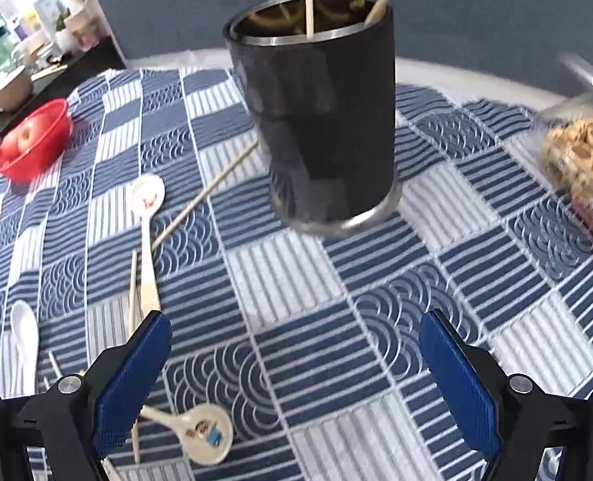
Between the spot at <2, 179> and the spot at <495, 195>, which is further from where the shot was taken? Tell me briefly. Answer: I think the spot at <2, 179>.
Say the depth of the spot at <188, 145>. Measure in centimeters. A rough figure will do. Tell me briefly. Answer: Estimated at 38 cm.
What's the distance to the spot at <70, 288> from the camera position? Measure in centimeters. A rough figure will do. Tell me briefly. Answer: Around 29 cm.
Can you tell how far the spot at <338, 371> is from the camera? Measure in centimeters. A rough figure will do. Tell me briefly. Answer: 21 cm.
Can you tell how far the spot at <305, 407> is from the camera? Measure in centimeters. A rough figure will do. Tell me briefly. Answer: 20 cm.
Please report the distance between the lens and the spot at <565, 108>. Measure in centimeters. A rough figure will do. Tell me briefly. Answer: Maybe 30 cm.
